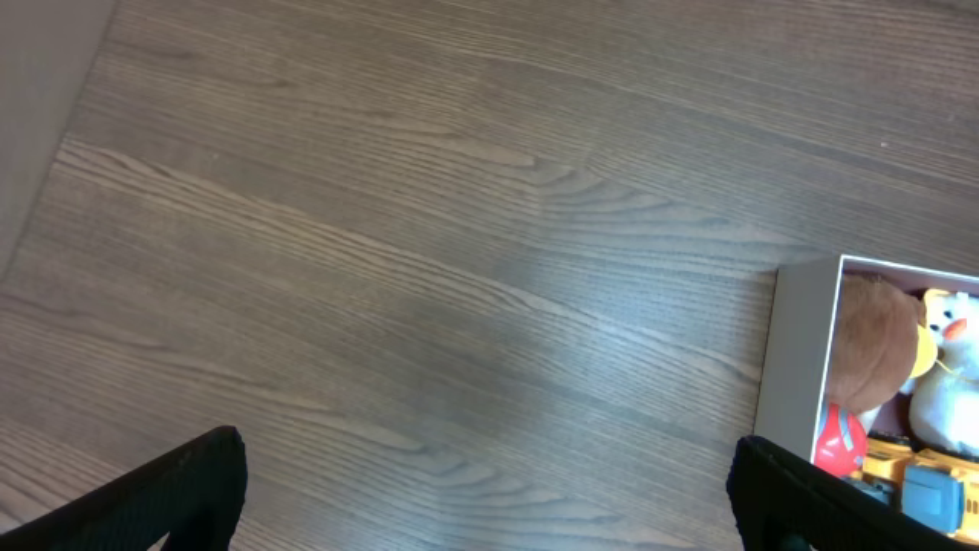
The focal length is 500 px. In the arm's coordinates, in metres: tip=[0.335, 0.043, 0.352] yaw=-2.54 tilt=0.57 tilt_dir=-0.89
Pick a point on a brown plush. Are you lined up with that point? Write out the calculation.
Brown plush: at (878, 312)
Spot straight below the gripper: (508, 357)
Gap right in the image ≈ 0.270 m
Gap up in the image ≈ 0.040 m
Image right, in the arm's axes = (cos(yaw), sin(yaw)) = (cos(-2.54), sin(-2.54)) = (-0.824, -0.566)
Image up, in the arm's axes = (-sin(yaw), cos(yaw)) = (0.566, -0.824)
Move = gap right × image right + gap up × image up = 0.270 × (-0.824, -0.566) + 0.040 × (0.566, -0.824) = (-0.200, -0.186) m
Target = tip + move = (0.335, 0.043) + (-0.200, -0.186) = (0.135, -0.143) m
Distance to move = √((-0.200)² + (-0.186)²) = 0.273 m
Lined up (within 0.02 m)? 0.273 ≥ 0.02, so no
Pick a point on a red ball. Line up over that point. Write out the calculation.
Red ball: at (842, 443)
Spot straight below the gripper: (508, 357)
Gap right in the image ≈ 0.250 m
Gap up in the image ≈ -0.056 m
Image right, in the arm's axes = (cos(yaw), sin(yaw)) = (cos(-2.54), sin(-2.54)) = (-0.824, -0.566)
Image up, in the arm's axes = (-sin(yaw), cos(yaw)) = (0.566, -0.824)
Move = gap right × image right + gap up × image up = 0.250 × (-0.824, -0.566) + (-0.056) × (0.566, -0.824) = (-0.238, -0.095) m
Target = tip + move = (0.335, 0.043) + (-0.238, -0.095) = (0.097, -0.052) m
Distance to move = √((-0.238)² + (-0.095)²) = 0.256 m
Lined up already (within 0.02 m)? 0.256 ≥ 0.02, so no
